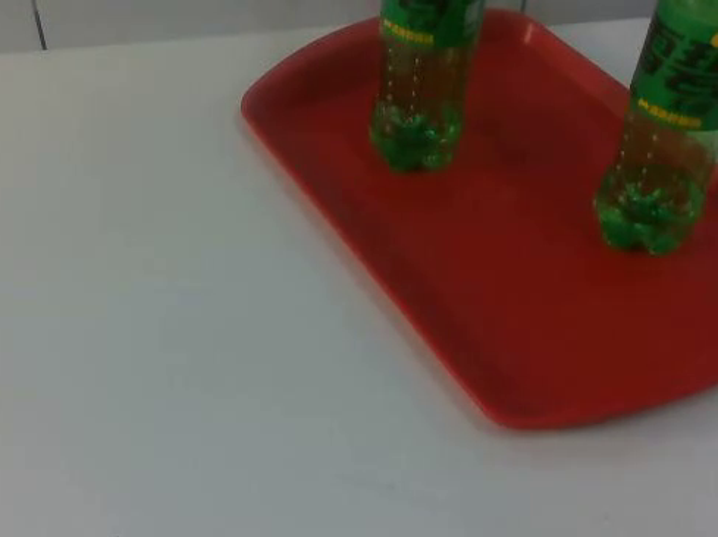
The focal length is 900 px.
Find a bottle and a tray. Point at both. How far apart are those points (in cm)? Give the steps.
Bottle: pixel (429, 35), depth ≈ 53.3 cm
Tray: pixel (563, 330), depth ≈ 51.9 cm
Gap in the image plane ≈ 18.9 cm
Depth gap = 53.3 - 51.9 = 1.4 cm
Straight-line distance = sqrt(gap in the image plane^2 + depth gap^2) = sqrt(18.9^2 + 1.4^2) = 19.0 cm
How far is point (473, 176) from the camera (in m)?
0.609
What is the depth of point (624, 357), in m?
0.506
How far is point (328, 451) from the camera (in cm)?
47.1
